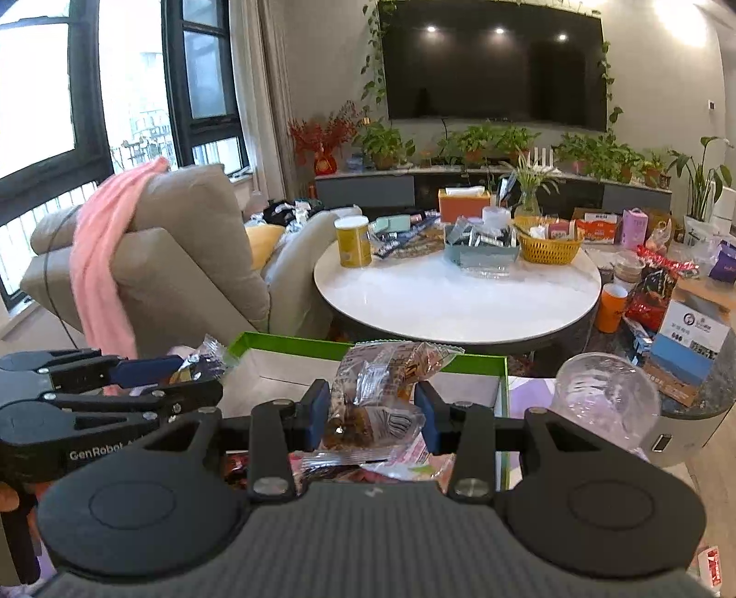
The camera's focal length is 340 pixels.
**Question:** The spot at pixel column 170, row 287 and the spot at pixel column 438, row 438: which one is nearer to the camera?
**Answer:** The spot at pixel column 438, row 438.

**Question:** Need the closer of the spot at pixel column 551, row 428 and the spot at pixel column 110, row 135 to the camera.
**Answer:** The spot at pixel column 551, row 428.

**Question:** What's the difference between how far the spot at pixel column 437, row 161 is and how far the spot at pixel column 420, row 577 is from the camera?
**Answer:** 218.4 cm.

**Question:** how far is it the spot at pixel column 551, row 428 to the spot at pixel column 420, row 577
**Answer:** 6.0 cm.

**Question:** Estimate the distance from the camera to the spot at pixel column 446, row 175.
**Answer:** 211.3 cm.

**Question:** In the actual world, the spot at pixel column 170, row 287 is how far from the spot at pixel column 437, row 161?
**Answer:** 216.3 cm.

